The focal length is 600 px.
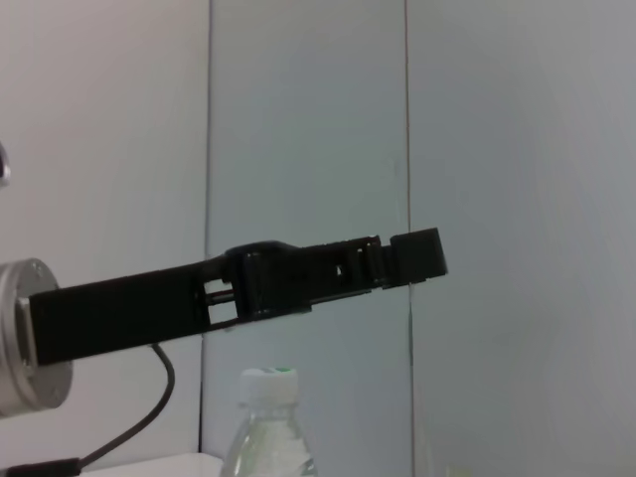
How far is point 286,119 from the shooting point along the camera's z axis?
2.597ft

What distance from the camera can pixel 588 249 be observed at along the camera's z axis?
18.94 inches

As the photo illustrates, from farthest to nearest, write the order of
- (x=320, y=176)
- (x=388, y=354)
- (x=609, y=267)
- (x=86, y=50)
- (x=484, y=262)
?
1. (x=86, y=50)
2. (x=320, y=176)
3. (x=388, y=354)
4. (x=484, y=262)
5. (x=609, y=267)

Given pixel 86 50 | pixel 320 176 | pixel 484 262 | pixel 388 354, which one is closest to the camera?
pixel 484 262

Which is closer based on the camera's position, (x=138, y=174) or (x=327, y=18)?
(x=327, y=18)

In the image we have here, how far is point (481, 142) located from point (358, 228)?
17.5 cm

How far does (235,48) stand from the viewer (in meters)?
0.90

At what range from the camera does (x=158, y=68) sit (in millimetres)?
888

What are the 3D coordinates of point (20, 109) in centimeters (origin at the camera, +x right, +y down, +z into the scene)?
(-37.9, -16.2, 75.8)

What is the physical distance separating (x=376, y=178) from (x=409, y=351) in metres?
0.19

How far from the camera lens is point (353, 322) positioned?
0.67 m

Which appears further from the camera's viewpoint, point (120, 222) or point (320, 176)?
point (120, 222)

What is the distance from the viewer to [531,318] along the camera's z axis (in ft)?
1.69

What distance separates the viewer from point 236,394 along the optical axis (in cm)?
83.4

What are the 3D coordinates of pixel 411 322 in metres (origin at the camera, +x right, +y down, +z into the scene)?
(0.088, 0.084, 0.609)

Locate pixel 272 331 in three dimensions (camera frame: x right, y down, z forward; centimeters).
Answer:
(-6.7, 11.9, 78.1)

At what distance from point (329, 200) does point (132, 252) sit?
30.4cm

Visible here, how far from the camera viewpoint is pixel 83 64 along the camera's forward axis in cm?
81.6

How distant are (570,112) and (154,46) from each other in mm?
621

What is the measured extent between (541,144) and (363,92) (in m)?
0.24

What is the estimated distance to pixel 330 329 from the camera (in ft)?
2.29

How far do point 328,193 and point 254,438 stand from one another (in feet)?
1.39
